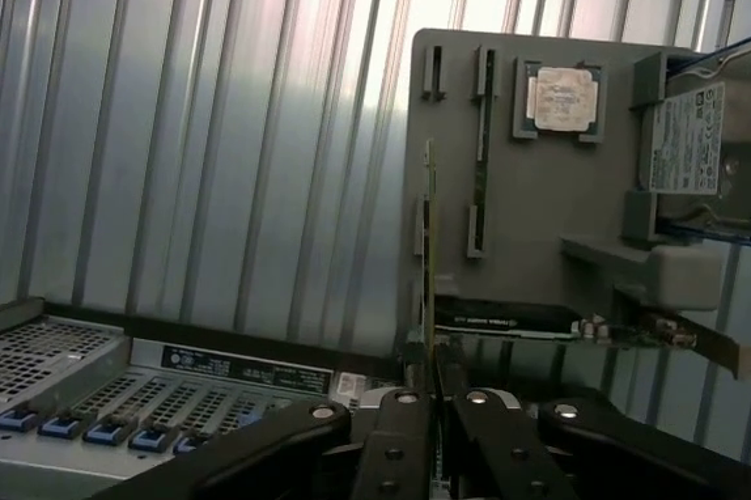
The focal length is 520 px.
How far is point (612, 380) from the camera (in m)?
0.387
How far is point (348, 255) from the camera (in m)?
0.373
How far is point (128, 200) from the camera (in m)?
0.370
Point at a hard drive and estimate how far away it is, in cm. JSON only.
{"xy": [735, 131], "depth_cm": 26.5}
